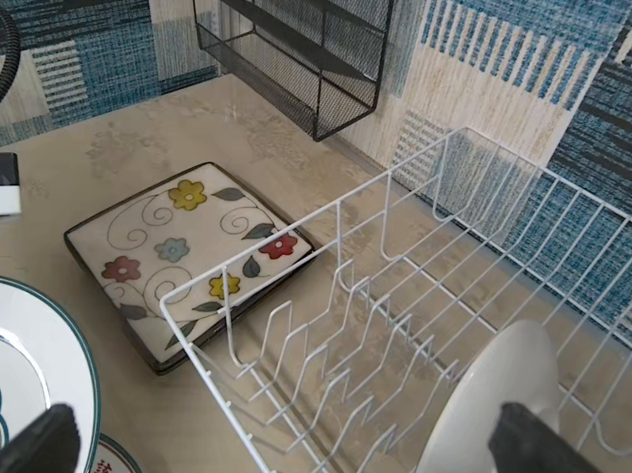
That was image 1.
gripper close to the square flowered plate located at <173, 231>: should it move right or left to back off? right
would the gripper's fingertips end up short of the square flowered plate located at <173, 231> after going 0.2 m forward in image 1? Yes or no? Yes
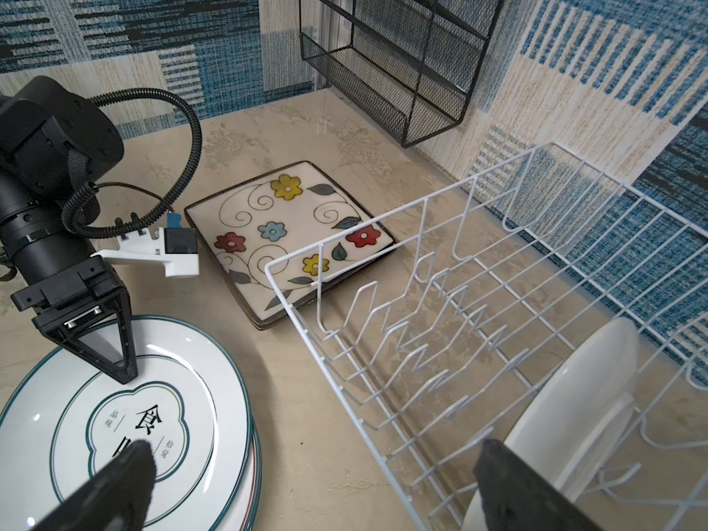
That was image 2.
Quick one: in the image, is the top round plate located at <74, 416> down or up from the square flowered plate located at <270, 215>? down
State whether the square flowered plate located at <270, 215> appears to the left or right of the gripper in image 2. left
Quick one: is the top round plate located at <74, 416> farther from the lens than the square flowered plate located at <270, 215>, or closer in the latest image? closer
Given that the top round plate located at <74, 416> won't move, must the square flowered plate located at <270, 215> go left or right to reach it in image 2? left
